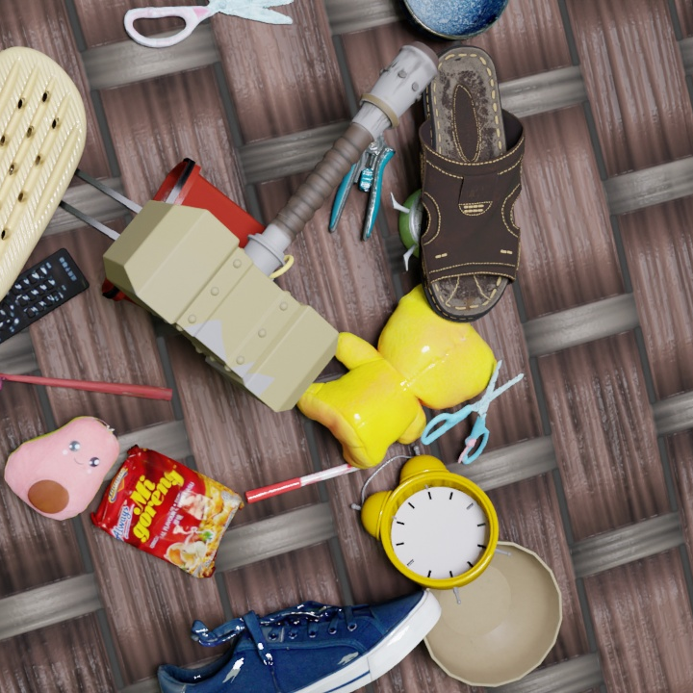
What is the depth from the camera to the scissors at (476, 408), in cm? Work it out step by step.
Edges: (520, 373), (469, 464)
Actual span across the view ≈ 10.5 cm
Span in pixels = √((520 - 469)² + (464 - 373)²) = 104 px
Focal length ≈ 880 px
Distance from the camera = focal length · actual span / span in pixels = 880 · 10.5 / 104 = 88.8 cm
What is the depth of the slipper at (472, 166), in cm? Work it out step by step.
Edges: (470, 45), (470, 322)
Actual span across the view ≈ 26.4 cm
Span in pixels = 322 - 45 = 277 px
Distance from the camera = focal length · actual span / span in pixels = 880 · 26.4 / 277 = 83.9 cm
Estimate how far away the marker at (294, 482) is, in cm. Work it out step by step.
Edges: (245, 499), (351, 465)
Actual span across the view ≈ 11.4 cm
Span in pixels = √((351 - 245)² + (499 - 465)²) = 111 px
Distance from the camera = focal length · actual span / span in pixels = 880 · 11.4 / 111 = 90.4 cm
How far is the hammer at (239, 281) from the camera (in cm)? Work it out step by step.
Edges: (425, 46), (189, 342)
Actual span across the view ≈ 32.2 cm
Span in pixels = √((425 - 189)² + (342 - 46)²) = 379 px
Distance from the camera = focal length · actual span / span in pixels = 880 · 32.2 / 379 = 74.8 cm
